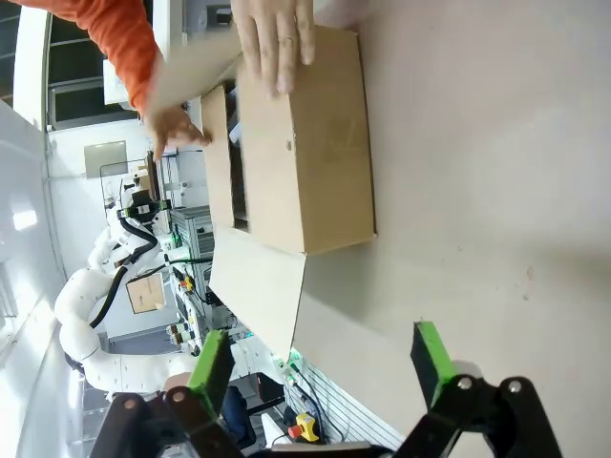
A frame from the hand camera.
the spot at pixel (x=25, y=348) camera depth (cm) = 287.6
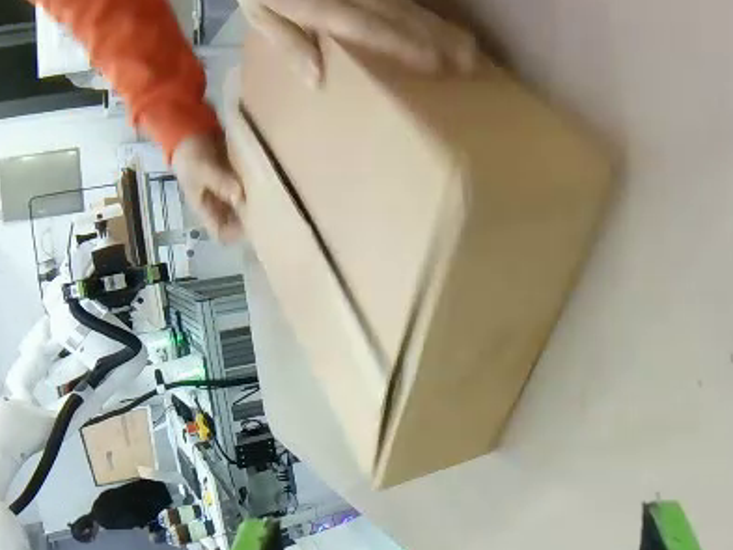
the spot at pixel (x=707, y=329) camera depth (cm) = 30.2
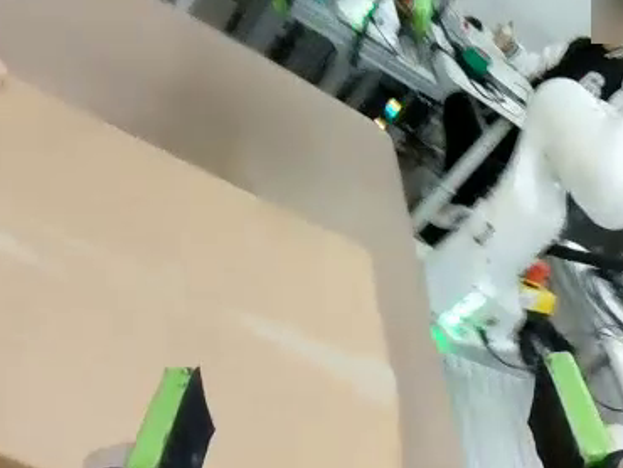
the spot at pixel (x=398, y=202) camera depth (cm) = 79.4
